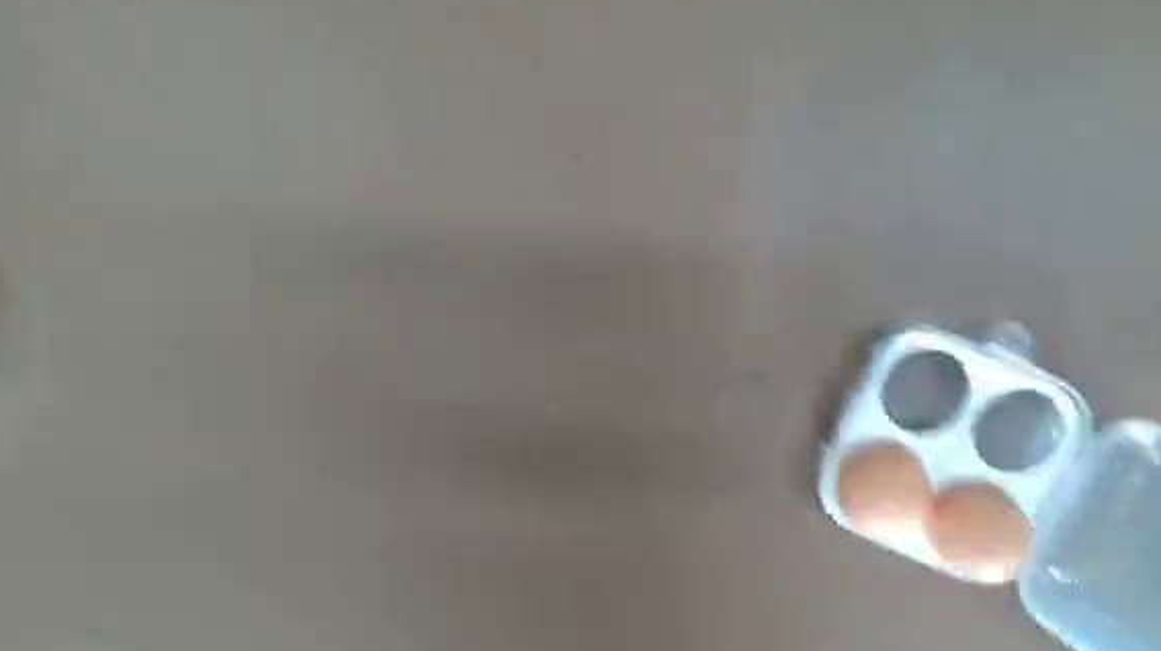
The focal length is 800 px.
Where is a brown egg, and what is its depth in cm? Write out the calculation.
Pixel: (981, 533)
Edge pixels: (941, 493), (1018, 570)
Size in the image = sqrt((1018 - 941)^2 + (570 - 493)^2) = 109 px
True size ≈ 5.0 cm
Depth = focal length * true size / size in the image = 800 * 5.0 / 109 = 36.7 cm
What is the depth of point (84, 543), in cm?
50.0
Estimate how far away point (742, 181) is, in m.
0.387
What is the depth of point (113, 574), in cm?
50.1
